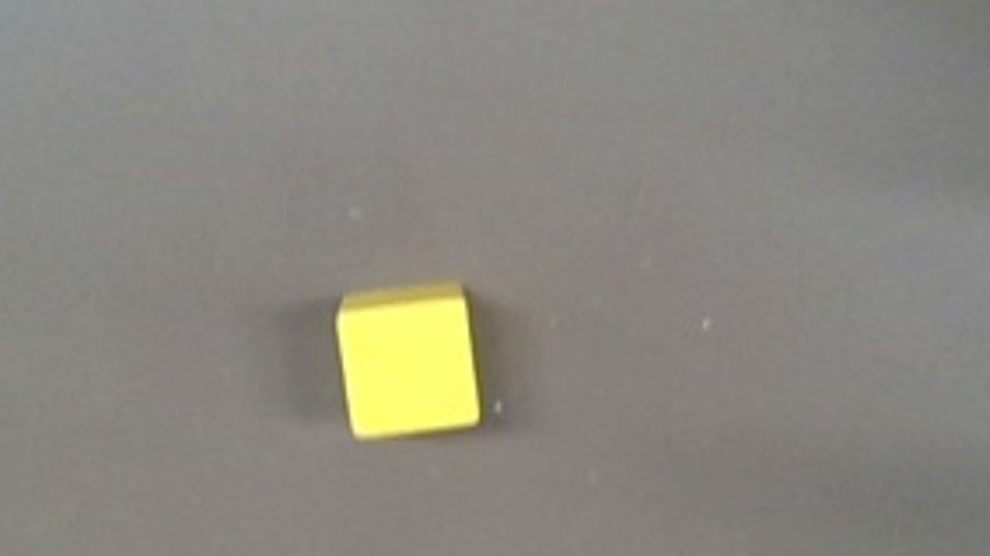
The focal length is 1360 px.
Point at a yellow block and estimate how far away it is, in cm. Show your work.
Position in the image: (404, 340)
Edge pixels: (399, 291), (415, 430)
Size in pixels = √((415 - 399)² + (430 - 291)²) = 140 px
True size ≈ 5.3 cm
Depth = focal length × true size / size in pixels = 1360 × 5.3 / 140 = 51.5 cm
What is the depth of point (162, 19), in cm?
54.0
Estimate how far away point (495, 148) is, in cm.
54.5
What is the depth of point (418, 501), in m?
0.578
